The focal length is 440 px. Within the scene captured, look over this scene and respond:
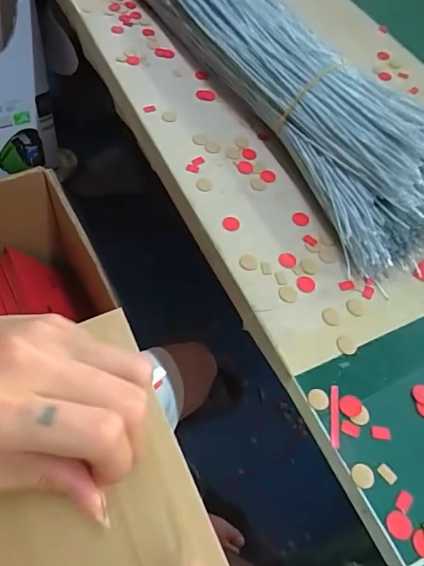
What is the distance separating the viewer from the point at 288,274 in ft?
1.121

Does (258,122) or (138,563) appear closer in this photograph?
(138,563)

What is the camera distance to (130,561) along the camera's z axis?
180 millimetres

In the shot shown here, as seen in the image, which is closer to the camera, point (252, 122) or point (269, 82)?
point (269, 82)

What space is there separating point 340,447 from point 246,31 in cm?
35.3

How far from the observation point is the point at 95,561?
0.179 metres

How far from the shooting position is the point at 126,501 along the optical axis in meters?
0.188

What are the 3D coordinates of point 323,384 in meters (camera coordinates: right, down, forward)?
(0.073, 0.068, 0.303)

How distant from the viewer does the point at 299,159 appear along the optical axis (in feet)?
1.244

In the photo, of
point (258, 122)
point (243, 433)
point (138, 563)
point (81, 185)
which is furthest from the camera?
point (81, 185)

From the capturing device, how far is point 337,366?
12.27 inches

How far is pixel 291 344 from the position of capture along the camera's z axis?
0.313m

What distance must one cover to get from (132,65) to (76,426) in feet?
1.335

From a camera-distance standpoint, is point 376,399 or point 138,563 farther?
point 376,399

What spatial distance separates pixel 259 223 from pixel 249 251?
0.102 ft

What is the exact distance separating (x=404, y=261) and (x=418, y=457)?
14.6 centimetres

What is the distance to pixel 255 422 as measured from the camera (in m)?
1.040

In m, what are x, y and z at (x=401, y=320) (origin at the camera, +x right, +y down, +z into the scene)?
(0.138, 0.027, 0.339)

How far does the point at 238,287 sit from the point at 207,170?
0.118m

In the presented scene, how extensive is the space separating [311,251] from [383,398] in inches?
4.70

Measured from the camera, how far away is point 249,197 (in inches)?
14.71

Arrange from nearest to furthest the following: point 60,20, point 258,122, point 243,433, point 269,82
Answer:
point 269,82, point 258,122, point 60,20, point 243,433

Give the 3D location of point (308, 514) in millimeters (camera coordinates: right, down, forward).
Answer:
(203, 494, 967)
